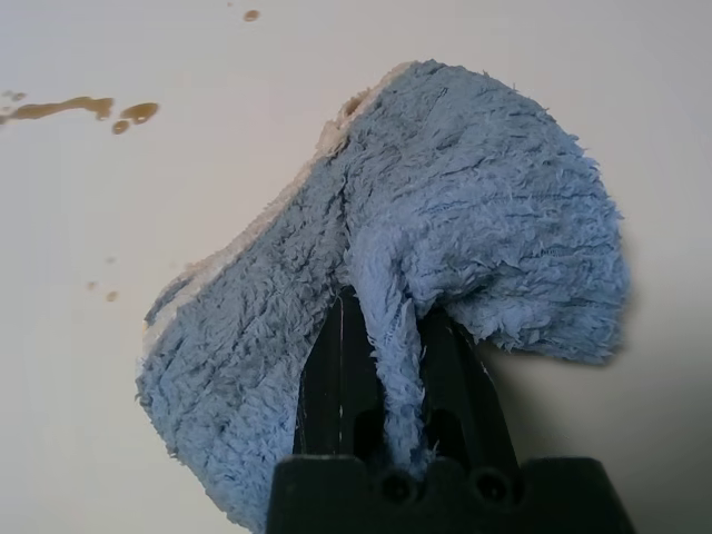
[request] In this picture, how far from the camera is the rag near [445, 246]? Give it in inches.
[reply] 3.8 in
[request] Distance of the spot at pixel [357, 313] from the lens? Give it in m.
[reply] 0.101 m
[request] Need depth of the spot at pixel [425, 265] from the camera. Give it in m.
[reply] 0.096 m
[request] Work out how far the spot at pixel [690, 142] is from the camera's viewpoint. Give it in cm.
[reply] 12.8 cm
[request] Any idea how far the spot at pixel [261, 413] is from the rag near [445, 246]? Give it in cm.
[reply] 5.6 cm
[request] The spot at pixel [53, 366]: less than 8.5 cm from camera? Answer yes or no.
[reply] No
